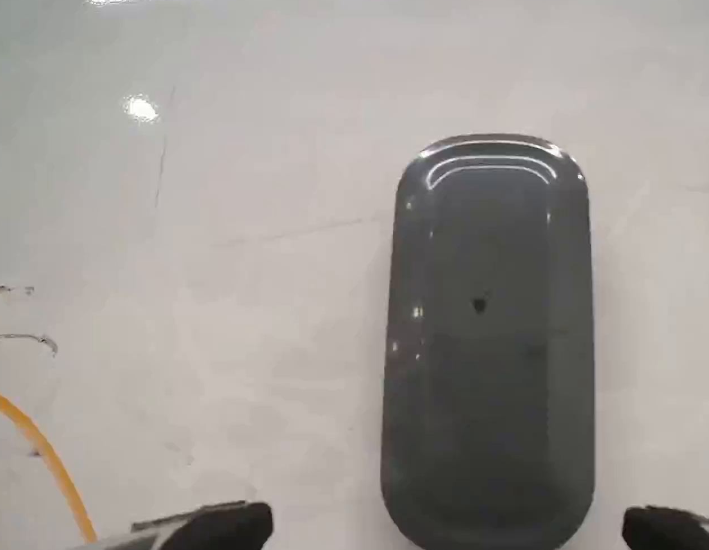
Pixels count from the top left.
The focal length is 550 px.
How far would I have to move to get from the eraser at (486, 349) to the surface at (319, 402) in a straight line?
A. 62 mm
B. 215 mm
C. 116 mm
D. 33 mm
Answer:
A
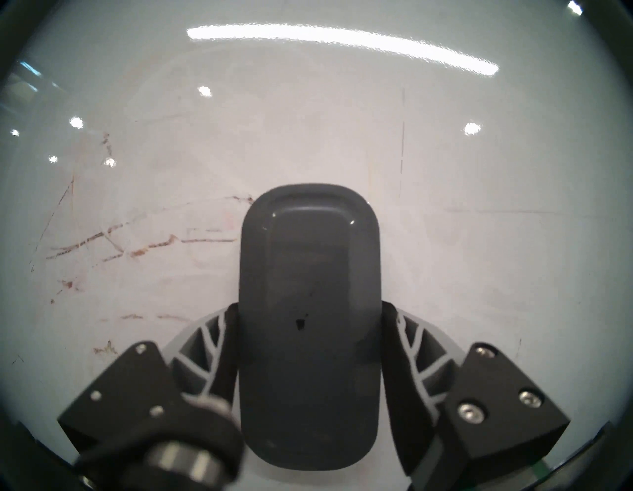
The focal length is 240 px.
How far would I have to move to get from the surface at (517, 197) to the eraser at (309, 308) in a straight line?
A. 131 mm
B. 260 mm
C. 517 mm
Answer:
A
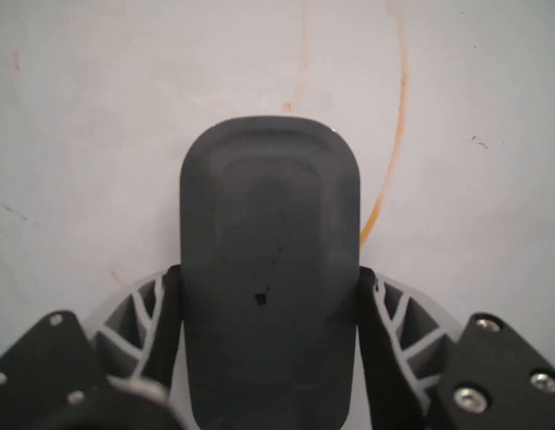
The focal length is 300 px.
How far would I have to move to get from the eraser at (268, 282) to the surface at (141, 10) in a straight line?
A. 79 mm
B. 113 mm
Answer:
B
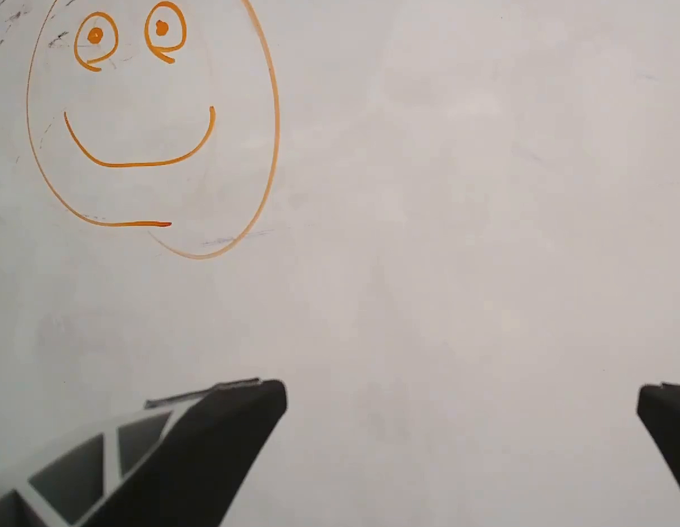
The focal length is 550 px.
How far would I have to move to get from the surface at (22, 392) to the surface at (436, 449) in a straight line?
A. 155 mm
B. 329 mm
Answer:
B
